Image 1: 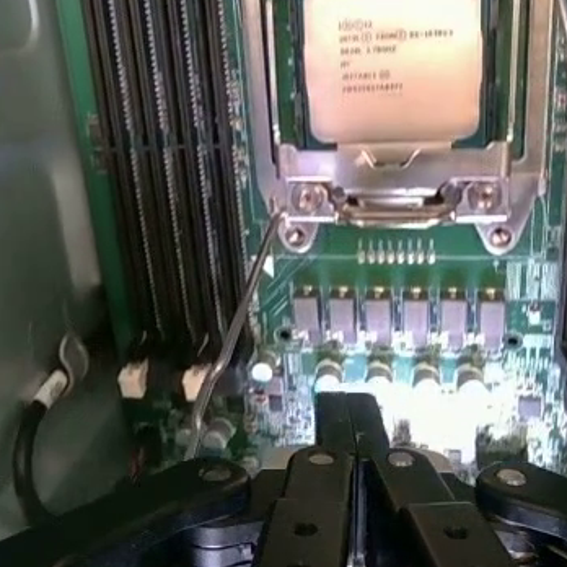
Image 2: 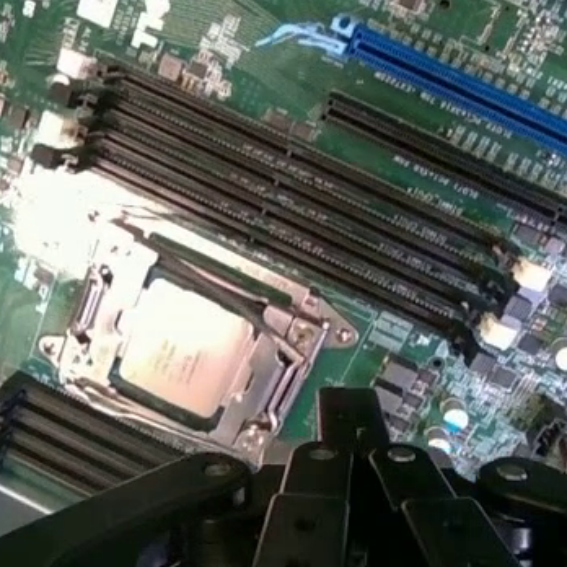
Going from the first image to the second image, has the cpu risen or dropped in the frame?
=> dropped
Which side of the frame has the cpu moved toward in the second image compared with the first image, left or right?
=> left
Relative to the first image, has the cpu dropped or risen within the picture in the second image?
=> dropped
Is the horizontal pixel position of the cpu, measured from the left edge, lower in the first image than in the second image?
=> no
